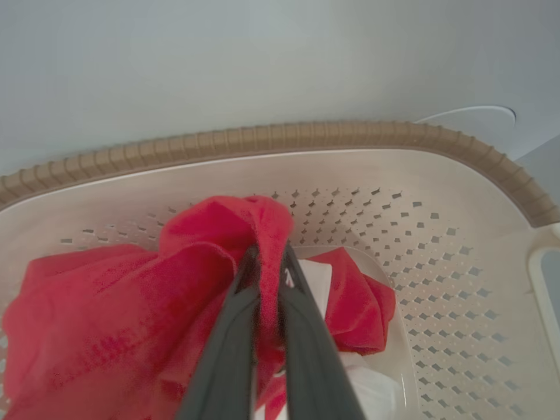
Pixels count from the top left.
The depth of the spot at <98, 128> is 0.180 m.
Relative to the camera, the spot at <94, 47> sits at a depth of 0.127 m.
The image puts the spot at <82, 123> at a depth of 0.171 m.
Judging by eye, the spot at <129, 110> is 0.171 m from the camera.
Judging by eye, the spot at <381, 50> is 0.173 m from the camera.
